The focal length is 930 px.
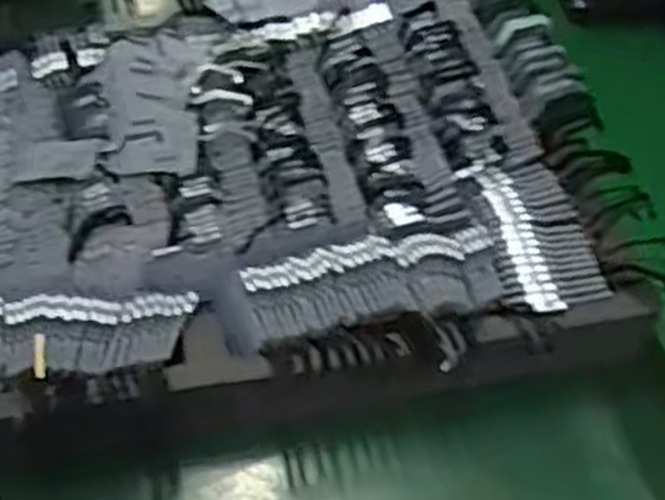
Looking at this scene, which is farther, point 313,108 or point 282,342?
point 313,108

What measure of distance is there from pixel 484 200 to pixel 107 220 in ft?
0.638

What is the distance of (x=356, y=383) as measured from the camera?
0.435 metres

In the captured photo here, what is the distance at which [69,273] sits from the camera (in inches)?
18.42

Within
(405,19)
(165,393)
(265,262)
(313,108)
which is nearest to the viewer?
(165,393)

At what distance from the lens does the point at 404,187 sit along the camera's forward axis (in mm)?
494

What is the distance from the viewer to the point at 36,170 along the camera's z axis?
50.0 cm

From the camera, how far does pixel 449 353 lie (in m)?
0.424

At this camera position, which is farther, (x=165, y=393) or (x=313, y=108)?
(x=313, y=108)

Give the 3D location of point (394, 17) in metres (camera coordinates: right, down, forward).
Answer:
(0.037, -0.142, 0.594)

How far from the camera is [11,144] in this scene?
51.8 cm

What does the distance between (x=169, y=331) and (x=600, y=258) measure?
0.212 meters

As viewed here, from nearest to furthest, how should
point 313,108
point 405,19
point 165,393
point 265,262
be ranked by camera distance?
point 165,393
point 265,262
point 313,108
point 405,19

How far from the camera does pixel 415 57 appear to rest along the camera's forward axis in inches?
22.32

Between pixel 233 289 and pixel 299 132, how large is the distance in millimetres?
113

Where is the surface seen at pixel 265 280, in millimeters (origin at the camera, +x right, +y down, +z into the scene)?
(-33, 15, 455)

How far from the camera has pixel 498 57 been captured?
1.868ft

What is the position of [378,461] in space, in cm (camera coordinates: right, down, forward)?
(2.2, 10.1, 44.3)

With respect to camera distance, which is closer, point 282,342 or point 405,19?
point 282,342

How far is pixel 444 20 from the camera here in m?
0.592

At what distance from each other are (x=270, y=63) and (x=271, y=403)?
8.69 inches

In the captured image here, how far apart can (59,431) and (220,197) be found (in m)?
0.151

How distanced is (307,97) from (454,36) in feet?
0.337
